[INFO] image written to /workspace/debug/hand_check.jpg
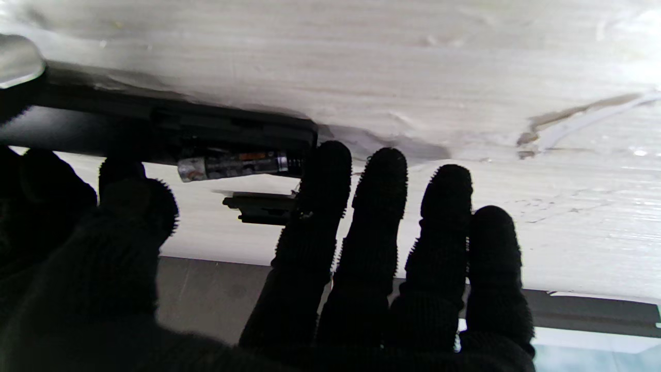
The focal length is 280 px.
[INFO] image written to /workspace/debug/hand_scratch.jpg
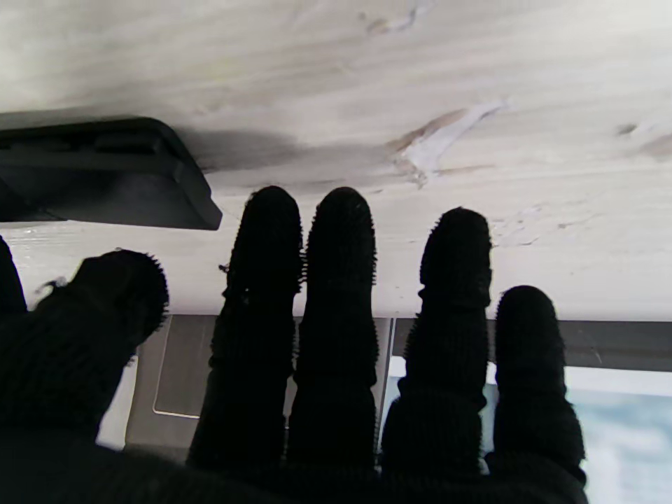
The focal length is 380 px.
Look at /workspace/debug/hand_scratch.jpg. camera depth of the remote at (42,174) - 11 cm
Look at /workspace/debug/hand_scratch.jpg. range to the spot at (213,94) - 9 cm
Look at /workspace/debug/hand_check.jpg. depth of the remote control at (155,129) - 9 cm
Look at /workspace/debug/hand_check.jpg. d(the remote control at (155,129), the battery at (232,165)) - 3 cm
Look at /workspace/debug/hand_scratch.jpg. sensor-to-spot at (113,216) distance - 13 cm
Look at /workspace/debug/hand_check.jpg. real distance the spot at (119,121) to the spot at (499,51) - 11 cm
